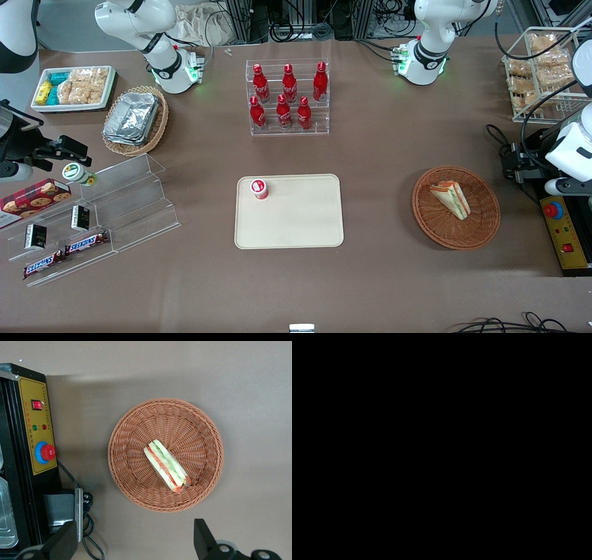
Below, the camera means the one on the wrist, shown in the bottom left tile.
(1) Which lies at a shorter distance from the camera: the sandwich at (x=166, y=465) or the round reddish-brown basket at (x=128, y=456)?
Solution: The sandwich
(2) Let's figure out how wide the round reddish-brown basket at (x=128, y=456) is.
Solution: 29.3 centimetres
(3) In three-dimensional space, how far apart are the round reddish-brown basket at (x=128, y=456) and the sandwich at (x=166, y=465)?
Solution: 13.9 centimetres
